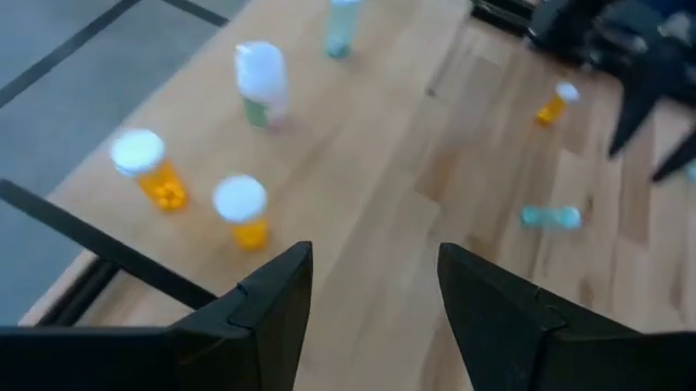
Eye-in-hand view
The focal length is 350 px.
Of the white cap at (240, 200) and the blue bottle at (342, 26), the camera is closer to the white cap.
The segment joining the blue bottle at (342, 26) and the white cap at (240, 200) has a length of 20 cm.
